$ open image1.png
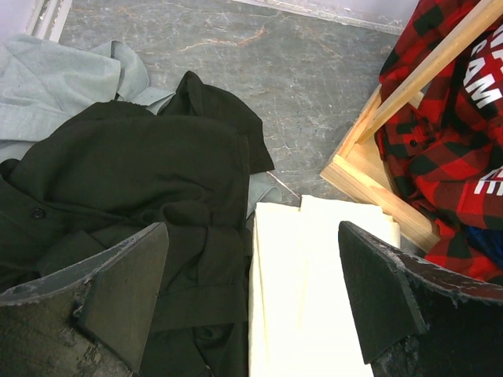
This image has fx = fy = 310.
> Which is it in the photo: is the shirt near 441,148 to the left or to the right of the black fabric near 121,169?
right
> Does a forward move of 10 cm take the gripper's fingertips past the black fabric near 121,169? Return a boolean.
false
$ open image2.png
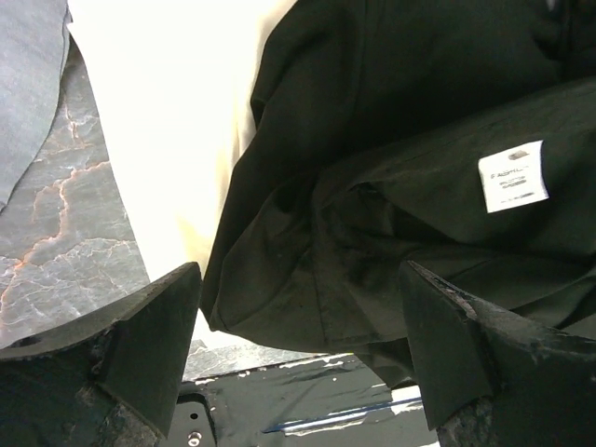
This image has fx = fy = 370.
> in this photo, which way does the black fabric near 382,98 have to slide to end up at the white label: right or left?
right
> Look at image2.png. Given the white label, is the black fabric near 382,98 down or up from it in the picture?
up
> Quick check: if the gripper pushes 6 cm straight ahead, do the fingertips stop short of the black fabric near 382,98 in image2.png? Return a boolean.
true
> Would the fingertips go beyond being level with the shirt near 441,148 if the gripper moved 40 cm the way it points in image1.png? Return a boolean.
true
